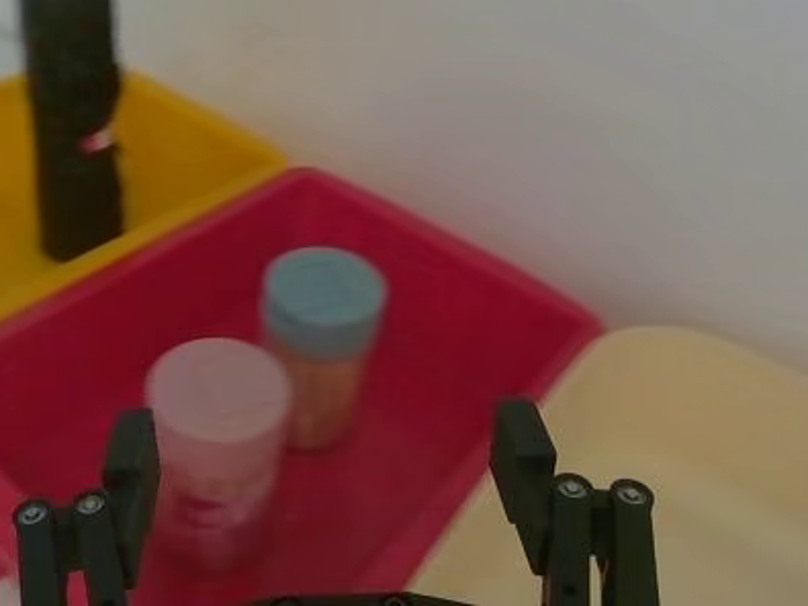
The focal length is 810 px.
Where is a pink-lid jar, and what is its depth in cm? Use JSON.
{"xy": [215, 394], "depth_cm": 28.2}
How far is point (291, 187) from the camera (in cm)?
42.2
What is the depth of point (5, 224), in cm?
48.0
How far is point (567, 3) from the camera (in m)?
0.373
